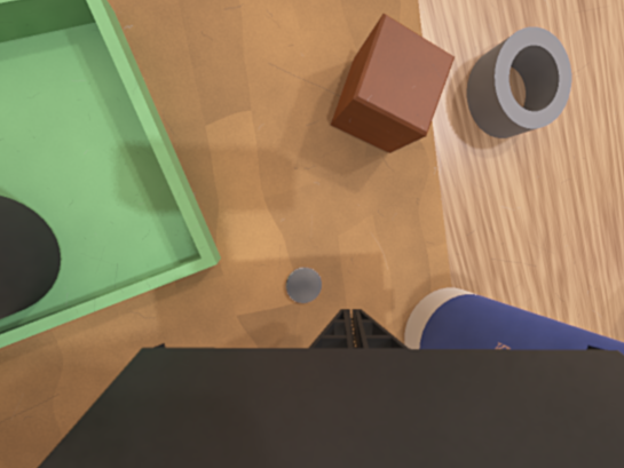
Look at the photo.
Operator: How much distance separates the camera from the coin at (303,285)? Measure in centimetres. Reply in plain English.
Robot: The depth of the coin at (303,285) is 14.6cm.
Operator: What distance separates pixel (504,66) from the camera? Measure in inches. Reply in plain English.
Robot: The camera is separated from pixel (504,66) by 5.7in.
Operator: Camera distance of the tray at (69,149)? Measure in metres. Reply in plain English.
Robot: The estimated depth of the tray at (69,149) from the camera is 0.122m.
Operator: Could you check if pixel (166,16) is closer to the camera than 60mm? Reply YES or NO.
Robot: NO
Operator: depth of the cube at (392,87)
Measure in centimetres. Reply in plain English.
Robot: In this image, the depth of the cube at (392,87) is roughly 11.7cm.
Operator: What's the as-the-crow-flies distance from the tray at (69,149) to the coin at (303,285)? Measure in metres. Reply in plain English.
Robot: The direct distance between the tray at (69,149) and the coin at (303,285) works out to 0.115m.
